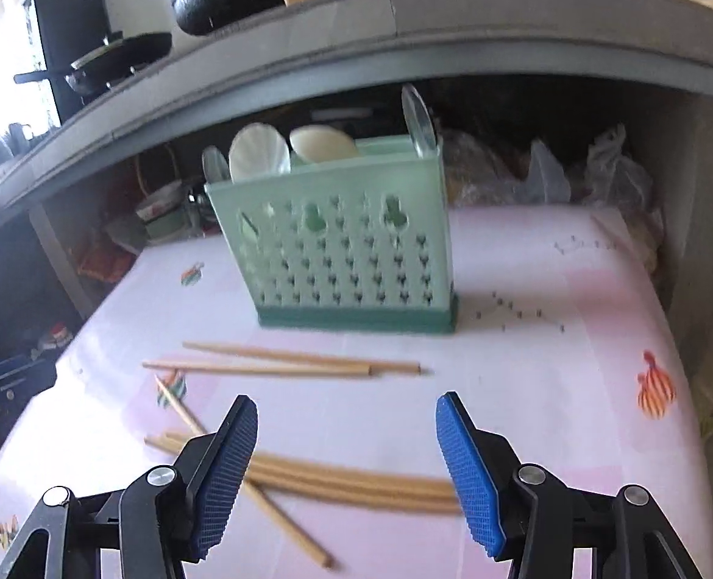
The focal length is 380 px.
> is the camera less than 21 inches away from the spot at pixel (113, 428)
Yes
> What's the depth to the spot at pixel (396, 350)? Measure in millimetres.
Approximately 291 millimetres.
